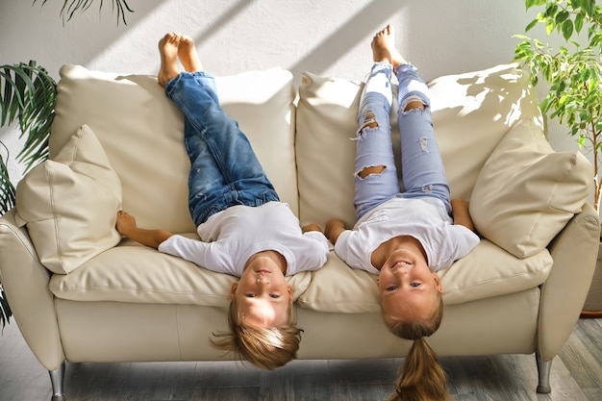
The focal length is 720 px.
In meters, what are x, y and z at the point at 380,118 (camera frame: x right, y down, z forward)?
(0.29, -0.30, 2.61)

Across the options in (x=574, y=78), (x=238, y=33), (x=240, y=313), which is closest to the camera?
(x=240, y=313)

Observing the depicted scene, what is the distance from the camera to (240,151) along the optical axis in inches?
102

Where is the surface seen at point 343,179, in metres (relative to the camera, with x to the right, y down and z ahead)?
(0.16, -0.08, 2.68)

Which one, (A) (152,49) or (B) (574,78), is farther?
(A) (152,49)

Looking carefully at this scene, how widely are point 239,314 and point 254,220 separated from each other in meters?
0.40

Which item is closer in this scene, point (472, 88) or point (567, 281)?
point (567, 281)

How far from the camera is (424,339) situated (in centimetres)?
218

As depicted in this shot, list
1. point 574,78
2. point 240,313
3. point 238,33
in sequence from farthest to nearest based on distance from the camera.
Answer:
point 238,33 > point 574,78 > point 240,313

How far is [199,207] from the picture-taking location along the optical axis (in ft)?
8.36

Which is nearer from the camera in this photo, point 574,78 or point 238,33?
point 574,78

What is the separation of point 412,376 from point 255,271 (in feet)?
1.82

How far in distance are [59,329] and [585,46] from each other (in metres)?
2.47

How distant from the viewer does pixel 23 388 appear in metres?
2.42

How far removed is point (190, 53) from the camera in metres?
2.88

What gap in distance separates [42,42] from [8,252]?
1303 millimetres

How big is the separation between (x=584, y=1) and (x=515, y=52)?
0.51 meters

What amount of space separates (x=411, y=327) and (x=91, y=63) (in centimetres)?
189

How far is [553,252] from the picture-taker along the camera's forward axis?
2.23 meters

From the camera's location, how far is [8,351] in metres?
2.66

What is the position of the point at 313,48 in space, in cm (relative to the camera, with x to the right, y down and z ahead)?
(5, -66, 316)

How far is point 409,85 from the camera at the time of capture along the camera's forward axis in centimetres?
273

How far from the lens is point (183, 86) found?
2.67 metres
